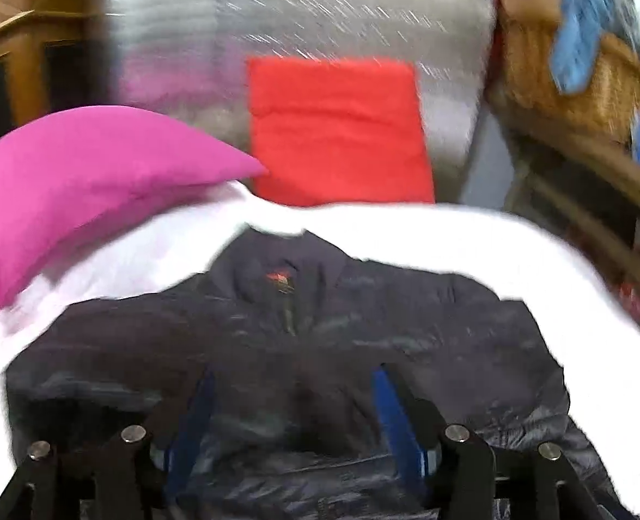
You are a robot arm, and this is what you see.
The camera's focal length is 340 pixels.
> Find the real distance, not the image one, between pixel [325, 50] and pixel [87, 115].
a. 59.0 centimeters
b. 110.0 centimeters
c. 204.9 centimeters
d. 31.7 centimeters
a
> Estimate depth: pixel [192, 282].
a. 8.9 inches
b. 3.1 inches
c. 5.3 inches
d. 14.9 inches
d
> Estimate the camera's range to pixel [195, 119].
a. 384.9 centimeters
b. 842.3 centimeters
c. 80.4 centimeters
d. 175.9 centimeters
c
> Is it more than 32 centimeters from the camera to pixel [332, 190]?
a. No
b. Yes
b
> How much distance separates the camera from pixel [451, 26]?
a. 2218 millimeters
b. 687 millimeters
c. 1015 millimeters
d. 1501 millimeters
b
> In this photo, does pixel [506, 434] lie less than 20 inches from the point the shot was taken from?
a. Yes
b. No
a
